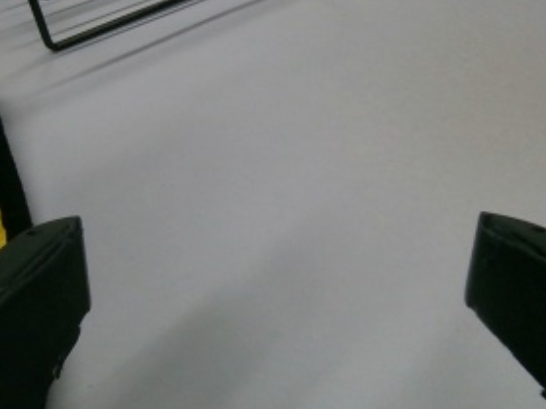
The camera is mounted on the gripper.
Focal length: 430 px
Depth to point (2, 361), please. about 58 millimeters
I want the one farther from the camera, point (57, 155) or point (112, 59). point (112, 59)
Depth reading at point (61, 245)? about 78 millimeters
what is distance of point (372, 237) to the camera about 177 millimeters
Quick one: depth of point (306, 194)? about 185 millimeters
